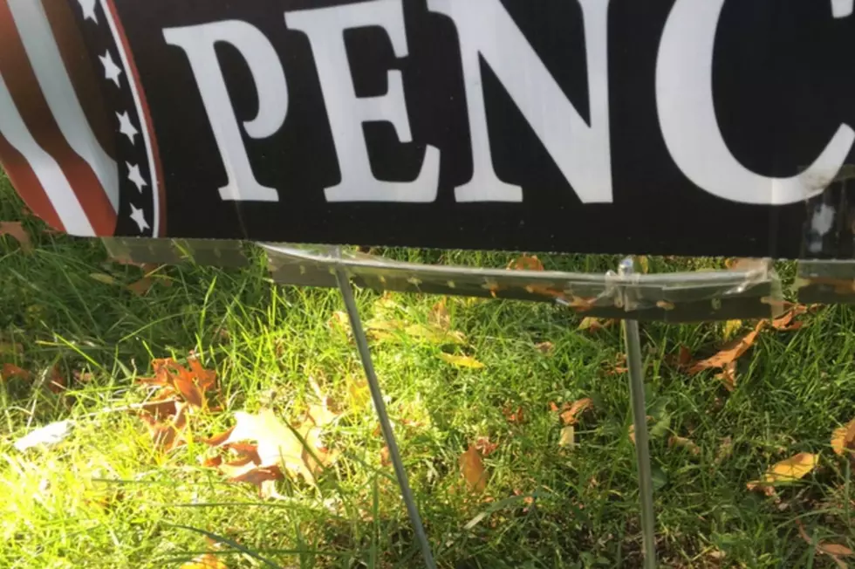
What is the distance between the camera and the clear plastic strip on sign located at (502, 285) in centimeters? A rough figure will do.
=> 63 cm.
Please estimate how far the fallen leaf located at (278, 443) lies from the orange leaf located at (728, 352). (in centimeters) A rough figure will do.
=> 38 cm.
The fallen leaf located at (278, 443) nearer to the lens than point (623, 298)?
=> No.
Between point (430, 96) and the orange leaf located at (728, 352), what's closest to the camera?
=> Point (430, 96).
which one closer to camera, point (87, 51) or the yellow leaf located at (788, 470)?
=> Point (87, 51).
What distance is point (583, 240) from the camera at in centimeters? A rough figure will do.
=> 56 cm.
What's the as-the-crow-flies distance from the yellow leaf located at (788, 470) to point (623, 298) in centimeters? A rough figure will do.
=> 30 cm.
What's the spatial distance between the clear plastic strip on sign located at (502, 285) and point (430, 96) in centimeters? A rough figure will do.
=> 12 cm.
